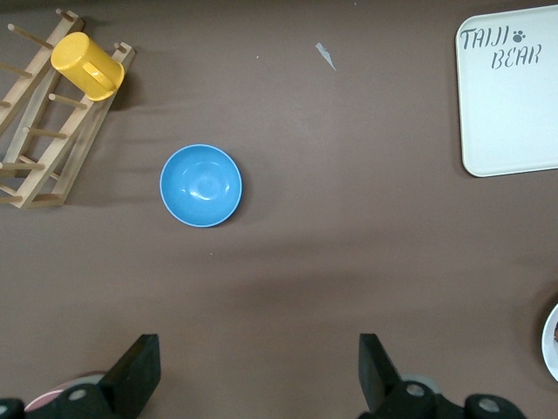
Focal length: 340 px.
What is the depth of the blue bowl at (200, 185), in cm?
57.2
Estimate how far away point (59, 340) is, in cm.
63.3
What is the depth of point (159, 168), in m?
0.595
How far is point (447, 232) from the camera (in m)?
0.595
